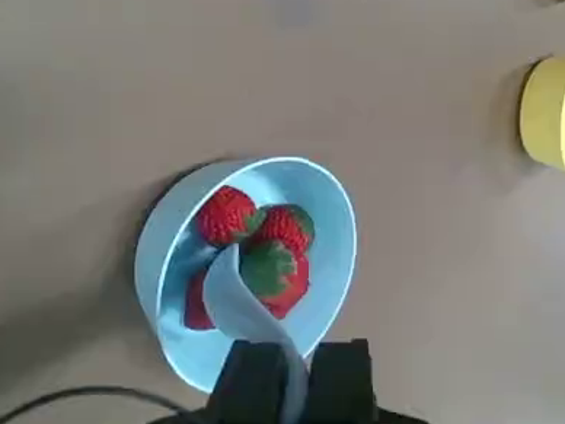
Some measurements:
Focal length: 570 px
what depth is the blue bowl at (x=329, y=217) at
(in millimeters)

That's 309 mm.

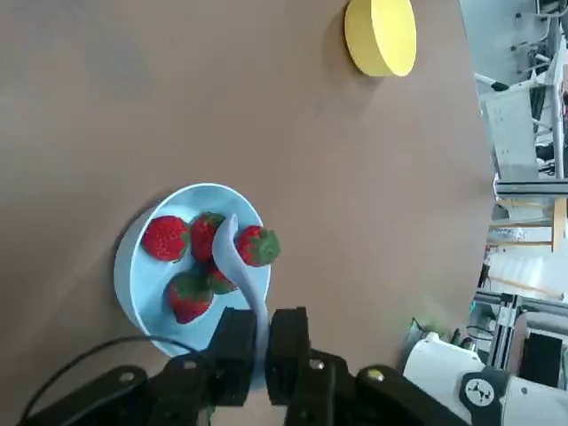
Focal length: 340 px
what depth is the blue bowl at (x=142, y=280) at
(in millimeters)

That's 241 mm.

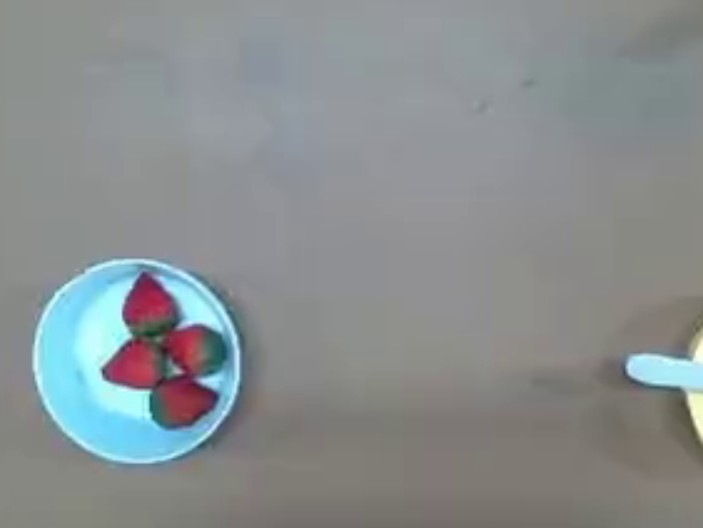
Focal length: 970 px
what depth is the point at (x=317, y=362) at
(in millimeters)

That's 604 mm.

